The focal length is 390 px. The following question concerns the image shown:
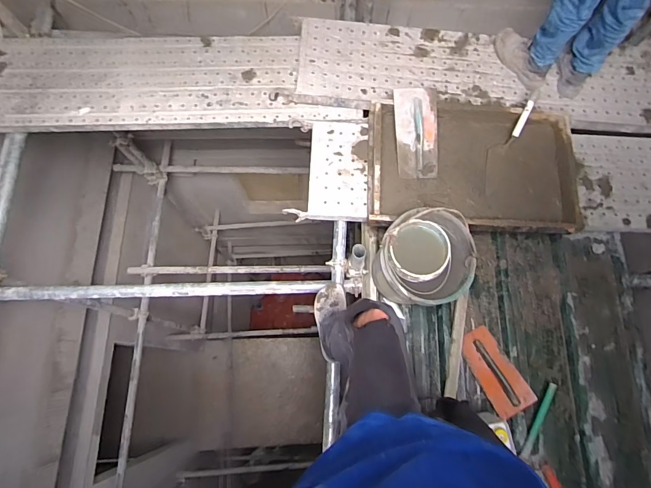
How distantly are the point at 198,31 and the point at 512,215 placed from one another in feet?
6.564

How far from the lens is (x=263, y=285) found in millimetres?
1582

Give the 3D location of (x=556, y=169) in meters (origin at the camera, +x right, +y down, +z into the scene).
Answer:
(0.916, -0.295, 1.458)

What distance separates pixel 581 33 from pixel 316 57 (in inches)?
41.33

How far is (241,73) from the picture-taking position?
1.686 m

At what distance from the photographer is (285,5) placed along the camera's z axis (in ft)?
7.166

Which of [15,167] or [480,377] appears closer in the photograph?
[480,377]

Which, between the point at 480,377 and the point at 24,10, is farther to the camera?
the point at 24,10

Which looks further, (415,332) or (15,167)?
(15,167)

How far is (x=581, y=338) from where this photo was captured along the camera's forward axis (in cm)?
150.0

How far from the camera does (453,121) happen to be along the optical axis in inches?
58.48

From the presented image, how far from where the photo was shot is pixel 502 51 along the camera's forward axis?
1.639 meters

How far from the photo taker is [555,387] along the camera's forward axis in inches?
55.57

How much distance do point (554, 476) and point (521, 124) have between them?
1.331 metres

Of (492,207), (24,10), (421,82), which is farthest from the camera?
(24,10)

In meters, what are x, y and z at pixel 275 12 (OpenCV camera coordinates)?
(-0.273, -1.294, 2.194)

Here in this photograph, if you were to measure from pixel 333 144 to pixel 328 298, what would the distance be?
0.618 m

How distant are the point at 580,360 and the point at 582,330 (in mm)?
124

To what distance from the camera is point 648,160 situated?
1.573m

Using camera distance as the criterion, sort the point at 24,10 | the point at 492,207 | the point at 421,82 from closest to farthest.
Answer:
the point at 492,207, the point at 421,82, the point at 24,10

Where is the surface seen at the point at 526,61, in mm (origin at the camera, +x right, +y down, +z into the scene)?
(839, -762, 1549)

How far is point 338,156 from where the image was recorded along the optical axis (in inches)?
60.78

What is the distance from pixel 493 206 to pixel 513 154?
246mm
